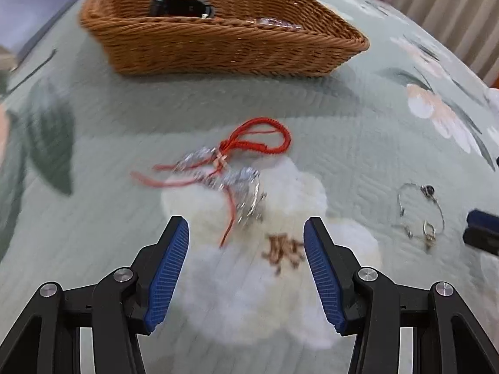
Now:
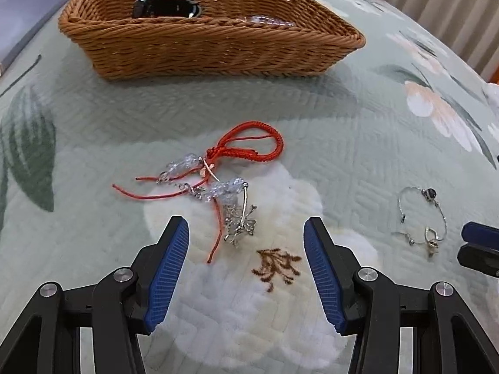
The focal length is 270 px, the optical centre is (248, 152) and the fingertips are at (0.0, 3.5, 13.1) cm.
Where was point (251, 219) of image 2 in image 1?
[261, 206]
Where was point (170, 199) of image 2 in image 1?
[185, 186]
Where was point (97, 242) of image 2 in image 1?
[114, 226]
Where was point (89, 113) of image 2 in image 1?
[107, 105]
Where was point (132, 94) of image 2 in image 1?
[148, 89]
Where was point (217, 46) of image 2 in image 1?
[230, 45]
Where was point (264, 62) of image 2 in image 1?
[272, 62]
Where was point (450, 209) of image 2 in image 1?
[449, 206]
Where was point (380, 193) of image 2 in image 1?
[381, 187]
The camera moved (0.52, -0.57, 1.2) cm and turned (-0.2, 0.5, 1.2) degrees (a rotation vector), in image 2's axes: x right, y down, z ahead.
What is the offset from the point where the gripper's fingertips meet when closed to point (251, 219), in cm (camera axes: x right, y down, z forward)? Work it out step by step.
In image 1: (261, 206)
Lens distortion: small
Without the rotation = (261, 206) rotated by (0.2, -0.5, -1.2) degrees = (260, 205)
Parallax in y = 205 − 219 = -14 px
Pixels from centre = 205 − 152 = 53 px
Depth = (focal length × move down − pixels from centre × move ahead) ÷ parallax = (270 × (-0.57) − 53 × 1.2) ÷ (-14) = (-153.9 − 63.6) ÷ (-14) = -217.5 ÷ (-14) = 15.5 cm
Right of the camera = (x − centre x) × depth ÷ focal length = (251 − 248) × 15.5 ÷ 270 = 0.2 cm
Down from the camera = (y − centre y) × depth ÷ focal length = (219 − 152) × 15.5 ÷ 270 = 3.8 cm
From the fingertips = (right, down, depth) − fingertips = (0.2, 3.8, 15.5) − (0.0, 3.5, 13.1) = (0.2, 0.3, 2.4) cm
Between the fingers? no
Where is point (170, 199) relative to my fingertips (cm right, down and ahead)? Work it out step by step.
In image 1: (185, 186)
Lens distortion: too large to triangulate
Depth by eye ≈ 14.8 cm
Right of the camera ≈ -4.5 cm
Down from the camera ≈ 2.7 cm
From the fingertips = (right, down, depth) − fingertips = (-4.5, 2.7, 14.8) − (0.0, 3.5, 13.1) = (-4.5, -0.8, 1.7) cm
Between the fingers? no
